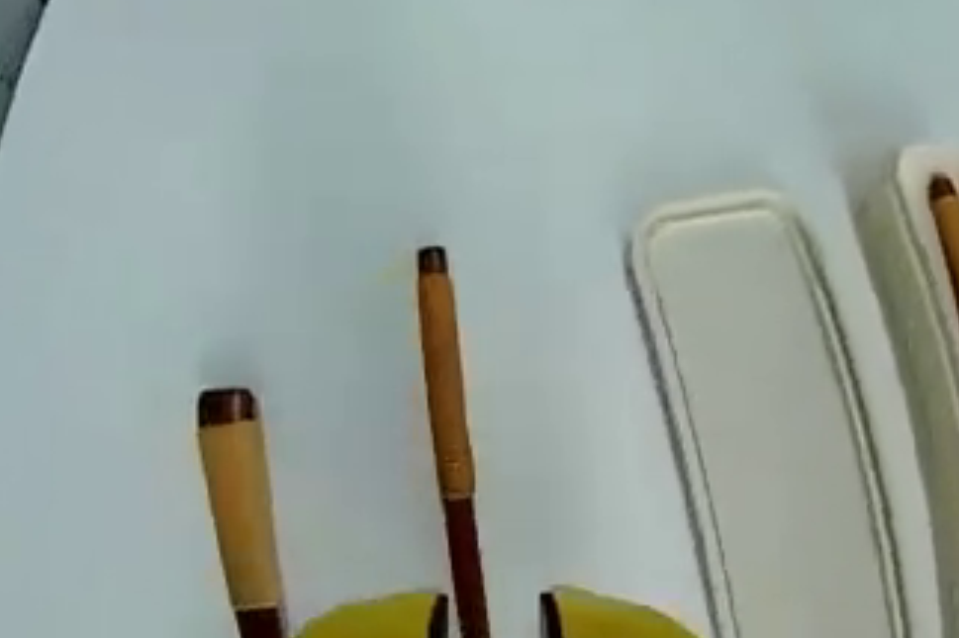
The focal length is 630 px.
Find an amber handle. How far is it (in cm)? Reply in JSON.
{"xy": [431, 265], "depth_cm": 16.0}
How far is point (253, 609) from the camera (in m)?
0.130
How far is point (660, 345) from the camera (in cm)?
15.4
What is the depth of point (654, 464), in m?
0.146
